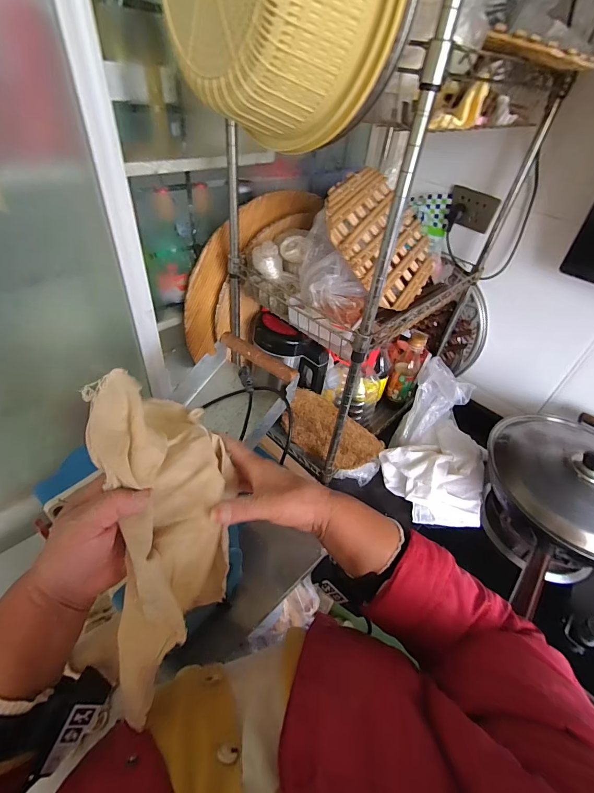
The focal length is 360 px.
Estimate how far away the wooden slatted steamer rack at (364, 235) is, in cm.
68.8
